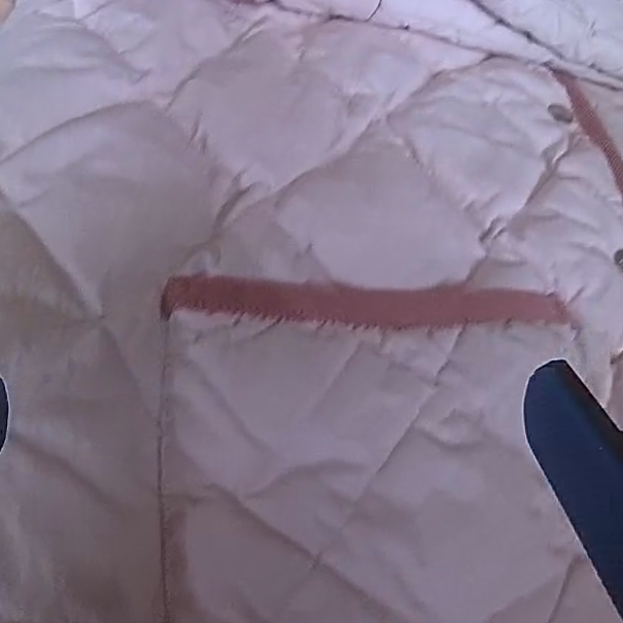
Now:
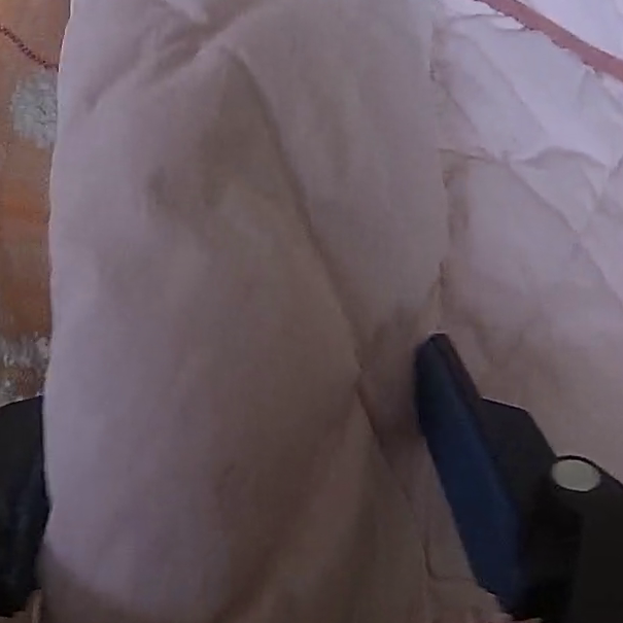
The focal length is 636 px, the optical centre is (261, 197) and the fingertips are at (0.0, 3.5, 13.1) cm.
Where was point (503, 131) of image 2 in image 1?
[231, 467]
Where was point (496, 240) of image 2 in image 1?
[215, 587]
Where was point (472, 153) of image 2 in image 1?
[195, 494]
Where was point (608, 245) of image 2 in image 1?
[361, 554]
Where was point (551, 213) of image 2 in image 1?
[284, 543]
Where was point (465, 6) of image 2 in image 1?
[202, 322]
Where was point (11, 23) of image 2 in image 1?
out of view
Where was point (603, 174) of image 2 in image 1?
[364, 474]
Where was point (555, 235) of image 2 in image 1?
[288, 564]
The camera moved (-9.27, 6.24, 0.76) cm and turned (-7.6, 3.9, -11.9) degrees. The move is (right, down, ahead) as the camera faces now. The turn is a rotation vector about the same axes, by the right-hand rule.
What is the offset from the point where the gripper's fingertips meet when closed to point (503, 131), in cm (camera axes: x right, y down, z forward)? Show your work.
Match in image 1: (231, 467)
Lens distortion: significant, but it mostly cancels in the depth
Without the rotation = (231, 467) rotated by (7.6, -3.9, 11.9) degrees = (145, 359)
Parallax in x = 145 - 503 = -358 px
Pixels from centre = 145 - 261 = -116 px
Depth = (focal length * move right - pixels from centre * move ahead) / parallax = (636 * (-9.27) - (-116) * 0.76) / (-358) = (-5895.72 - (-88.16)) / (-358) = -5807.56 / (-358) = 16.2 cm
Right of the camera: about 6.5 cm
Down from the camera: about -1.8 cm
From the fingertips = (right, down, depth) - fingertips = (6.5, -1.8, 16.2) - (0.0, 3.5, 13.1) = (6.5, -5.3, 3.1) cm
Is that point where the fingertips would close? no
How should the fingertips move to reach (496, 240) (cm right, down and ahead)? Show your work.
Match in image 1: (215, 587)
Lens distortion: too large to triangulate
Depth: about 13.7 cm
Right of the camera: about 5.3 cm
Down from the camera: about 1.0 cm
From the fingertips = (right, down, depth) - fingertips = (5.3, 1.0, 13.7) - (0.0, 3.5, 13.1) = (5.3, -2.5, 0.6) cm
Is that point where the fingertips would close? no
